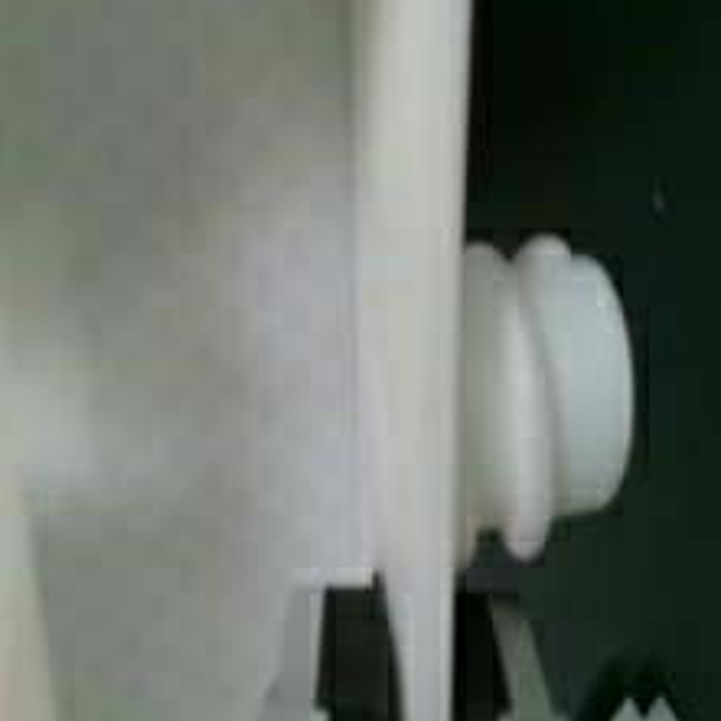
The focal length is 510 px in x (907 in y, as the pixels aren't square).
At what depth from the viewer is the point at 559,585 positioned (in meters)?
0.121

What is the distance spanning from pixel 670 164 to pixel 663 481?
42 mm

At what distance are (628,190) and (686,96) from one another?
1.6 centimetres

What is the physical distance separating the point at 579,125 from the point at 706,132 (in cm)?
3.0

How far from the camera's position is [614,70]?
0.100 m

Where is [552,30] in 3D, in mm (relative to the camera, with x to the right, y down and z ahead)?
(36, -35, 97)

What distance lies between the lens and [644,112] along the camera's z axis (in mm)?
103

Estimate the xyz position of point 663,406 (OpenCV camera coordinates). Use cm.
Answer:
(6.9, 0.6, 11.7)

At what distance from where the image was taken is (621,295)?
110 mm

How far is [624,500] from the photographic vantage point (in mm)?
120

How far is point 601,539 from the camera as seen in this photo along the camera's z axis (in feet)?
0.397

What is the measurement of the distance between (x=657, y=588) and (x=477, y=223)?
7.4cm

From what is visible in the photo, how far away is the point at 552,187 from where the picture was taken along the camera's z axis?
0.102m

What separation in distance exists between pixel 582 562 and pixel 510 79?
0.216 feet

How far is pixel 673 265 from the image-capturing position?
0.364ft

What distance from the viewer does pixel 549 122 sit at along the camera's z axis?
0.327ft

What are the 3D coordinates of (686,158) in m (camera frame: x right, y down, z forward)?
(0.068, -0.024, 0.107)

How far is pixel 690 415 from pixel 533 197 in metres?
0.052

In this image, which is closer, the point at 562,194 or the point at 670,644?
the point at 562,194
